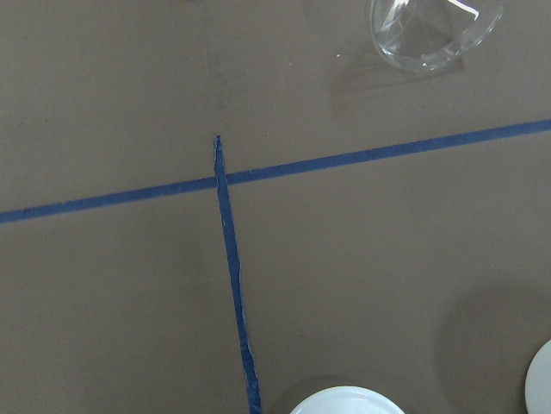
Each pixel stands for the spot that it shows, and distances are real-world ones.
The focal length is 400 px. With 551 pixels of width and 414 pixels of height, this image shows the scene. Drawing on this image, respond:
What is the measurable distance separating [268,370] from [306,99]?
22.2 cm

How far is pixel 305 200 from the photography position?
0.327 meters

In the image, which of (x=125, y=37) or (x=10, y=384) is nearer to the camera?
(x=10, y=384)

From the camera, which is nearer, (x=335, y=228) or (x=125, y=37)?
(x=335, y=228)

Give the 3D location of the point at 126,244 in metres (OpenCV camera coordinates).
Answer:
(-0.121, 0.028, 0.323)

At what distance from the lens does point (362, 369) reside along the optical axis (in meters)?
0.302

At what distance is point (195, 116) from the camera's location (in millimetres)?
342

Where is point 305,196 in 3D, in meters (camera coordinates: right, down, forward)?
(0.024, -0.011, 0.327)

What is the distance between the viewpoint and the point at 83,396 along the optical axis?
303 mm

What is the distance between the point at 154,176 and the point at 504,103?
0.989 feet

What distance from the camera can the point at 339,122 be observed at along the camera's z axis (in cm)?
33.9

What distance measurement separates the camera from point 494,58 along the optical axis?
0.347m

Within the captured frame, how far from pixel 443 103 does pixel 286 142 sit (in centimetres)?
13.8

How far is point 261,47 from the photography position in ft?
1.161

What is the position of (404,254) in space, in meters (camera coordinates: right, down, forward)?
(0.102, 0.035, 0.317)

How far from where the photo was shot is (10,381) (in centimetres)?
30.6

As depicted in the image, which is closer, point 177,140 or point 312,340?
point 312,340

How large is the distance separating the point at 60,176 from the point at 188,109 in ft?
0.397

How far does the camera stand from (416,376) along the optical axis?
300mm

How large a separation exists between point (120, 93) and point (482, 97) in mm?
311
